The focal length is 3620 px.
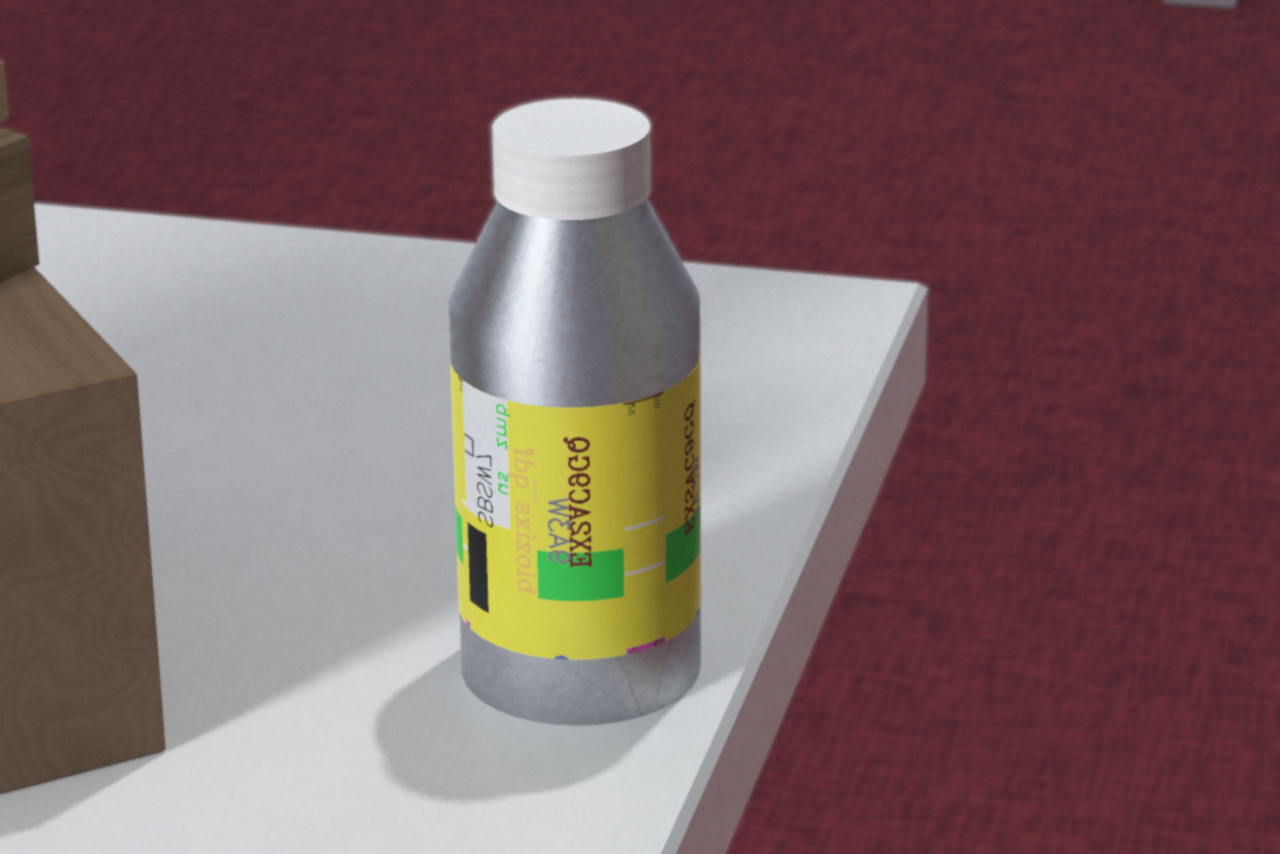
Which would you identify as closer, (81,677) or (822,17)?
(81,677)

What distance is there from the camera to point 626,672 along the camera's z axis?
714 mm

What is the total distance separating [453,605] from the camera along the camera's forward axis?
762 mm

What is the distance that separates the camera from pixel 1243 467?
2.54 m

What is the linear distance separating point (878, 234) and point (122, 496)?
2268 mm

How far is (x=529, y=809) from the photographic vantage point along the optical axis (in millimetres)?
689

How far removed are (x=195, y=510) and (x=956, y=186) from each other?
88.72 inches

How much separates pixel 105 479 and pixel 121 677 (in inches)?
1.68

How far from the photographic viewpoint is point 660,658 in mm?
717

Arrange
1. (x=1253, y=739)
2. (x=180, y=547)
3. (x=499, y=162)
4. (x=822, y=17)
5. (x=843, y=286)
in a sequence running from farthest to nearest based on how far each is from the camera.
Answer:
(x=822, y=17) → (x=1253, y=739) → (x=843, y=286) → (x=180, y=547) → (x=499, y=162)

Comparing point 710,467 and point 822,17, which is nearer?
point 710,467

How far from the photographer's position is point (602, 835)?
0.68m

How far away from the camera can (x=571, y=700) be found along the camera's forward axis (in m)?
0.71

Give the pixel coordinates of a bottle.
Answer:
[576,428]

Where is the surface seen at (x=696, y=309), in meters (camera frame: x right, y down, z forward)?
(0.011, -0.023, 0.698)

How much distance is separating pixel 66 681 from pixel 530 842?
0.10m

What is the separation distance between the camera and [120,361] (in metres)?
0.68

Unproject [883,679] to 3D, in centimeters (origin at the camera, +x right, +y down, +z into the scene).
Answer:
(15.3, 15.9, 227.5)
